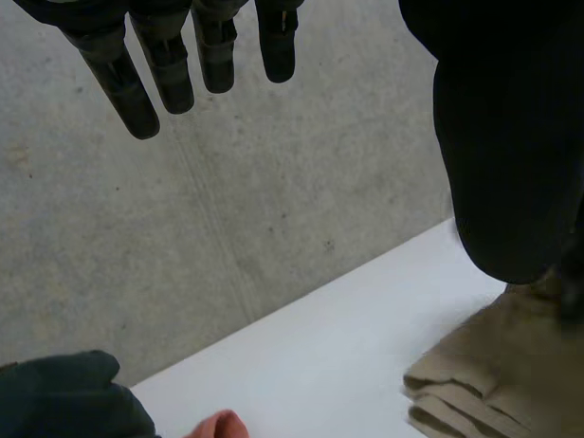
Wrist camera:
Query: Depth reading at the spot at pixel x=184, y=178?
[1] 2659 mm
[2] 670 mm
[3] 1335 mm
Result: 2
Query: camera to the spot at pixel x=42, y=310 distance pls
[1] 117 mm
[2] 257 mm
[3] 564 mm
Result: 3
Query: Along the viewing direction, how far away is the spot at pixel x=150, y=205?
[1] 641 mm
[2] 332 mm
Result: 1
Query: What depth would a depth sensor at the camera report for the spot at pixel x=28, y=274?
[1] 970 mm
[2] 322 mm
[3] 559 mm
Result: 3
Query: Quick check: how far is the spot at pixel x=51, y=84 from the spot at pixel x=42, y=310?
[1] 1101 mm
[2] 356 mm
[3] 518 mm
[4] 755 mm
Result: 2
Query: camera to the spot at pixel x=228, y=256 distance pls
[1] 1494 mm
[2] 6825 mm
[3] 3193 mm
[4] 699 mm
Result: 4
Query: Check whether the distance from the camera to the spot at pixel x=228, y=239 exceeds 1500 mm.
[1] No
[2] Yes
Result: 1
Query: What is the depth value of the spot at pixel x=51, y=84?
[1] 1257 mm
[2] 585 mm
Result: 2
